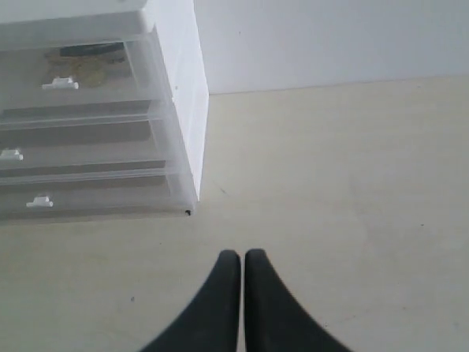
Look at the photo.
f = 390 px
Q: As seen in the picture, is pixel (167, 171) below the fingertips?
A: no
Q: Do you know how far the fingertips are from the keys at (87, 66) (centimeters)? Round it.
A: 29 centimeters
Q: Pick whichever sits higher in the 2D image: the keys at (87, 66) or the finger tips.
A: the keys at (87, 66)
